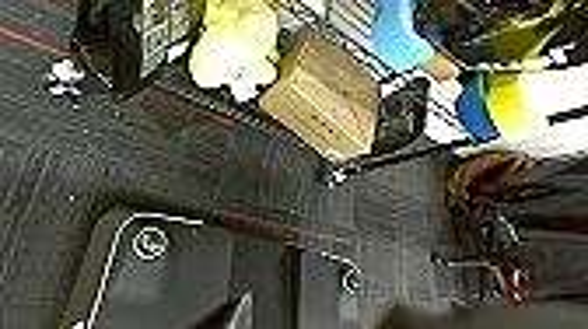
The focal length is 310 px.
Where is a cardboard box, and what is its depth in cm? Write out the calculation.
Position in the image: (320, 99)
Endpoints: (282, 62), (373, 134)
Size in the image = √((373 − 282)² + (134 − 62)²) = 116 px
Physical size ≈ 32.5 cm
Distance = focal length × physical size ÷ size in the image = 310 × 32.5 ÷ 116 = 86.9 cm
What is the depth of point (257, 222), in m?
1.009
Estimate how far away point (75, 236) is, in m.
0.712
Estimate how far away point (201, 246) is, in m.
0.618
